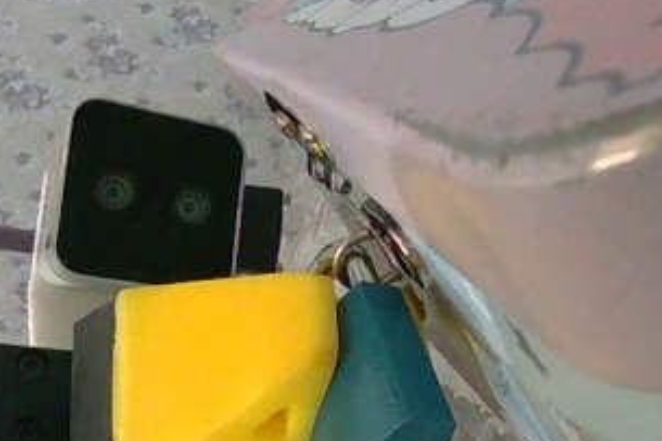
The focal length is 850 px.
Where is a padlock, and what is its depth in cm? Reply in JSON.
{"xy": [385, 426], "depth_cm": 10.5}
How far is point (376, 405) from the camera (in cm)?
10.7
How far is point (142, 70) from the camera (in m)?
0.788
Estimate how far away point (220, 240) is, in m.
0.203
